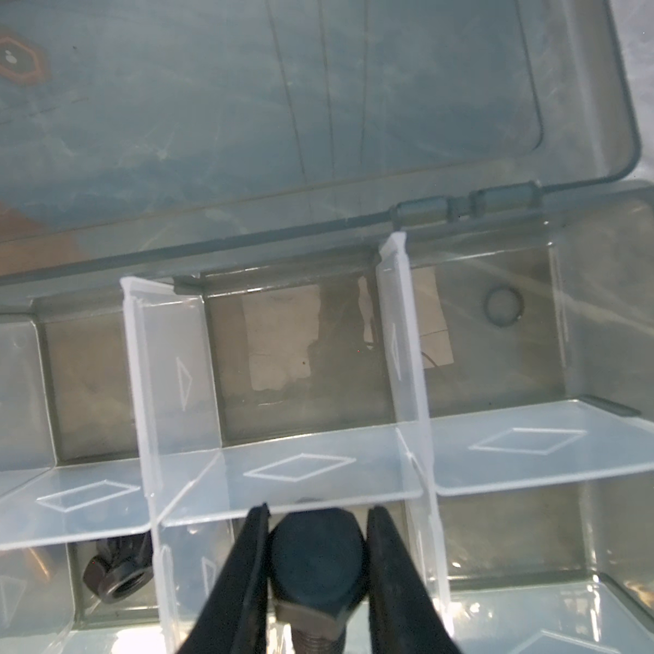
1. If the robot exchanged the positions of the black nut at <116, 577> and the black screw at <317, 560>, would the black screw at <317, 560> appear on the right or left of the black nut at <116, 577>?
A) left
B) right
A
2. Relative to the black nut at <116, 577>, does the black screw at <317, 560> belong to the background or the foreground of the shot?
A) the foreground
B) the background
A
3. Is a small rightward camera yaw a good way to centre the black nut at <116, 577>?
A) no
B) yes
A
